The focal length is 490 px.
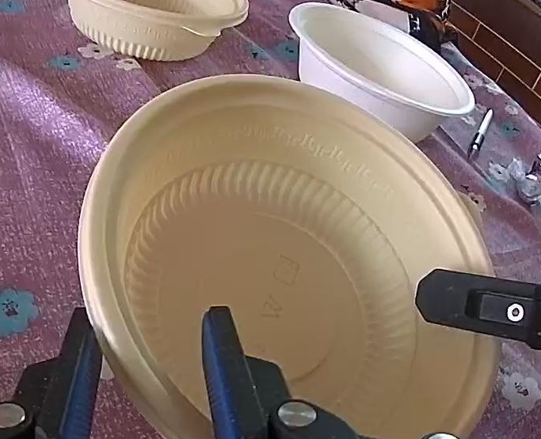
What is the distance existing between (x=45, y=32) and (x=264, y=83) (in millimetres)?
221

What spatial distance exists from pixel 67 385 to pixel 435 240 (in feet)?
0.49

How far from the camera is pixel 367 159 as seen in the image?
19.3 cm

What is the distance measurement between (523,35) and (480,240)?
1018mm

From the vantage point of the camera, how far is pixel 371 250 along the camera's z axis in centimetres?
19.5

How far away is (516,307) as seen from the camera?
137 millimetres

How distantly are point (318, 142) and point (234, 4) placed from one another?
0.20 metres

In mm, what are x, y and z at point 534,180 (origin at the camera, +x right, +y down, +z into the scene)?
(229, -29, 374)

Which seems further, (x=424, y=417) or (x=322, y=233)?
(x=322, y=233)

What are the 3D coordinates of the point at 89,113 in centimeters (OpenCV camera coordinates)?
(-9.8, -5.9, 25.0)

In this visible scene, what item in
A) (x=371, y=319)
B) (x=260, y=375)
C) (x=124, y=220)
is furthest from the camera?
(x=371, y=319)

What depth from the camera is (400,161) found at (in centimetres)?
19.1

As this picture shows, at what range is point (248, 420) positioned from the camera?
0.266 feet

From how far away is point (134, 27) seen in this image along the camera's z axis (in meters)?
0.28

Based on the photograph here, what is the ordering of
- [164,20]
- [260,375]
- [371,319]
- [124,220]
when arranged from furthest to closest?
[164,20] → [371,319] → [124,220] → [260,375]

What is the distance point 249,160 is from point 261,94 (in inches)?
1.00

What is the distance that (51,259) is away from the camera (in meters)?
0.18

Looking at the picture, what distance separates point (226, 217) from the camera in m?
0.18

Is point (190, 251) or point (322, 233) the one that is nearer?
point (190, 251)

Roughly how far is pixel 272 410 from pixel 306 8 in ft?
1.07

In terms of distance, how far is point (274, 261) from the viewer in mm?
183

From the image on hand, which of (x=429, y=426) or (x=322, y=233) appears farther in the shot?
(x=322, y=233)

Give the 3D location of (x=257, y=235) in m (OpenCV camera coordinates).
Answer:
(-0.005, 0.006, 0.183)
